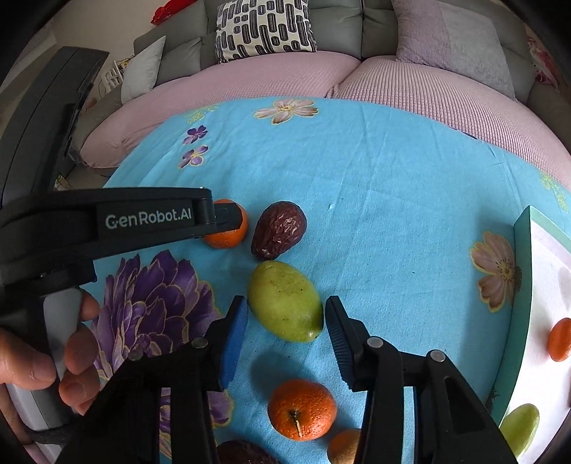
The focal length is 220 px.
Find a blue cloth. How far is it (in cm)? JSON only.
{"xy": [397, 193], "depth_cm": 16.1}
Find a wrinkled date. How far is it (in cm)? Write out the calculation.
Location: (280, 227)
Edge pixels: (250, 247), (302, 211)
Size in pixels = sqrt((302 - 250)^2 + (247 - 211)^2) = 63 px
Actual size: about 4.3 cm
Distance = focal length * actual size / size in pixels = 220 * 4.3 / 63 = 15.0 cm
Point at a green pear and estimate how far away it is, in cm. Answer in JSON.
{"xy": [284, 300], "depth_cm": 11.0}
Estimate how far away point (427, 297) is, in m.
0.12
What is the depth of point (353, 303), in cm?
12.7
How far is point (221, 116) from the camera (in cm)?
28.6
